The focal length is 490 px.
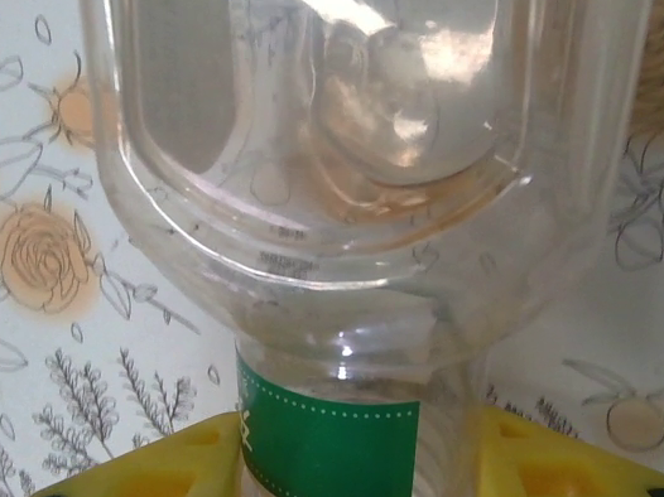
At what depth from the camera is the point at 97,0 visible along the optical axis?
0.110m

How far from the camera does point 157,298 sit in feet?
0.384

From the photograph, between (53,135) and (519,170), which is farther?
(53,135)

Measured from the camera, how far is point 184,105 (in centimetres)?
10.8

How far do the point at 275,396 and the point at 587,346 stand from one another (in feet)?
0.208

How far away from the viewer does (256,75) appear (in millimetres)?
104

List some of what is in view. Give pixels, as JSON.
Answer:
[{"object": "clear plastic bottle", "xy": [357, 138]}]

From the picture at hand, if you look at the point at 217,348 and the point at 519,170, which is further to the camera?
the point at 217,348

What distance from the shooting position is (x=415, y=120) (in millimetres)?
97

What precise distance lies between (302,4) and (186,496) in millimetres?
90

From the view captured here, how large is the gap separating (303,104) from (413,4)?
0.029m

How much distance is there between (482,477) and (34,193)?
11.7cm

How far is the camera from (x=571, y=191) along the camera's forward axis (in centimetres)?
9.2

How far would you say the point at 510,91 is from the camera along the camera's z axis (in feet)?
0.302

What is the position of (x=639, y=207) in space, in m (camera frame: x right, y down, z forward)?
(0.058, -0.008, 0.090)

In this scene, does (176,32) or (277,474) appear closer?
(277,474)

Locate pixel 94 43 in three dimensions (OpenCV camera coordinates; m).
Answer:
(-0.054, -0.046, 0.112)

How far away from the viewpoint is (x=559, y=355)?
0.318ft
